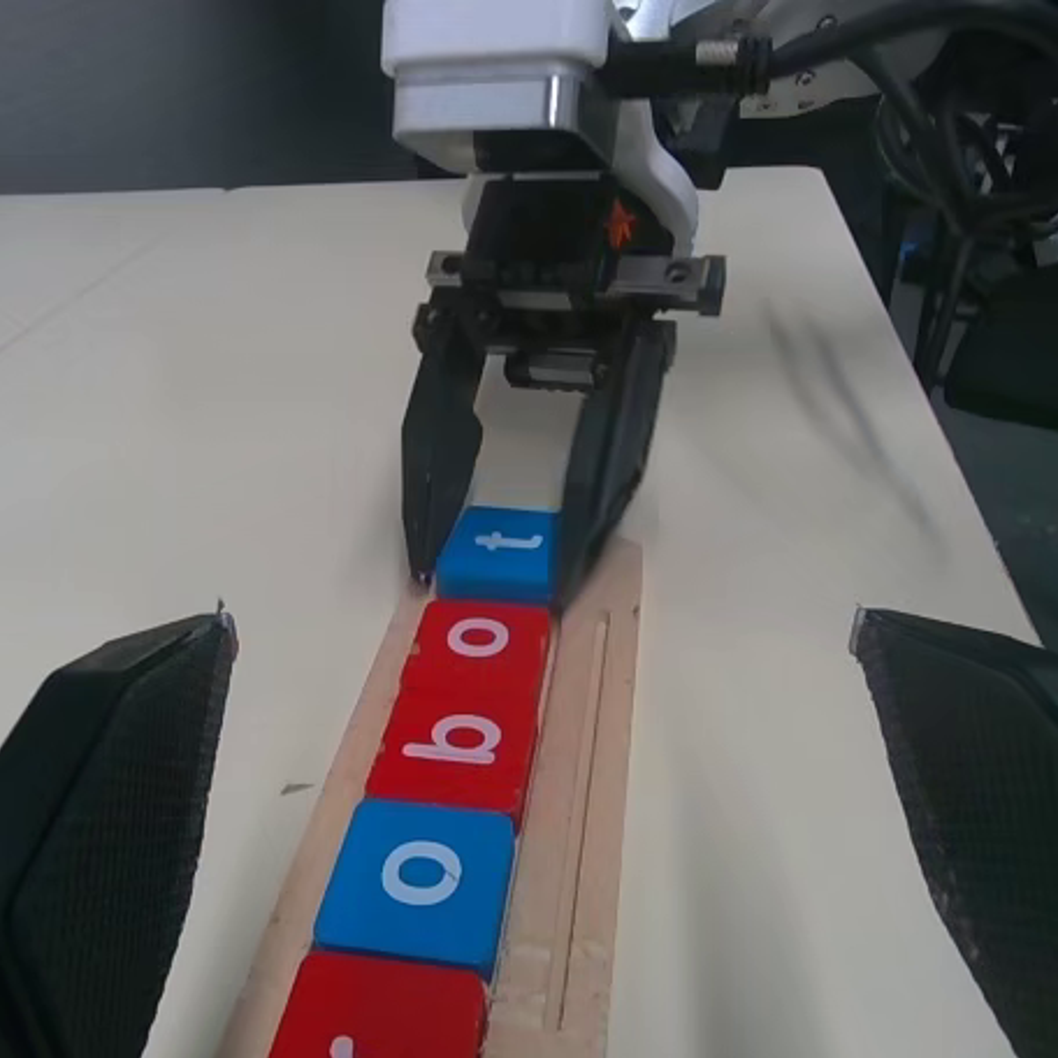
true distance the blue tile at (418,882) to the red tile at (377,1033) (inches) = 1.0
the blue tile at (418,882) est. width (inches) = 1.1
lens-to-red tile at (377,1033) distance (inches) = 5.0
